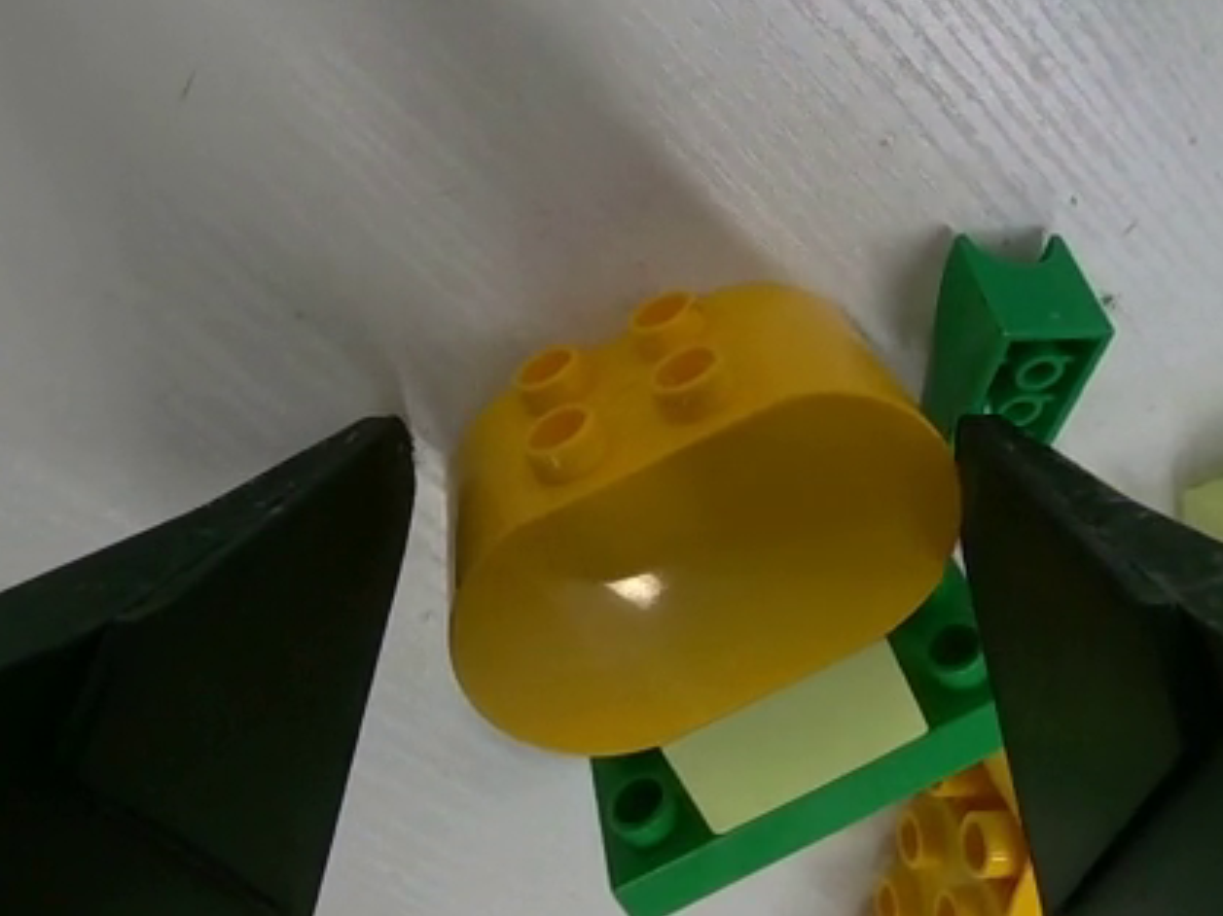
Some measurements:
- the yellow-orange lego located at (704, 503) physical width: 2.2 inches
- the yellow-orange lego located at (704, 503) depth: 5.0 inches
